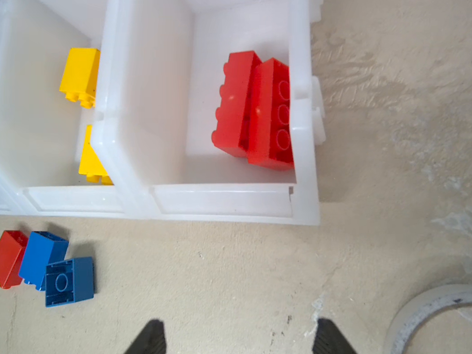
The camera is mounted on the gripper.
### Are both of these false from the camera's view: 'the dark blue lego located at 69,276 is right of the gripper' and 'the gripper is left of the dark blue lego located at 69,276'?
yes

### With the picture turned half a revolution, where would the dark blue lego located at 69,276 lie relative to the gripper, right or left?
right

